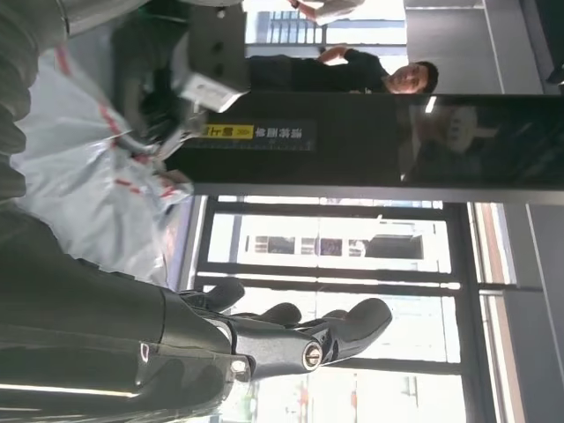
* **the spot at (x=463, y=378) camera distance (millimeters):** 2326
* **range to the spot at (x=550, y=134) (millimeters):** 464
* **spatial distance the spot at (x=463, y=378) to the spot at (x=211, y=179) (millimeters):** 2464
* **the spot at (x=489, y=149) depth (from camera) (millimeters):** 466
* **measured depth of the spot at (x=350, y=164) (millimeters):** 475
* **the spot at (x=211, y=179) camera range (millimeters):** 483
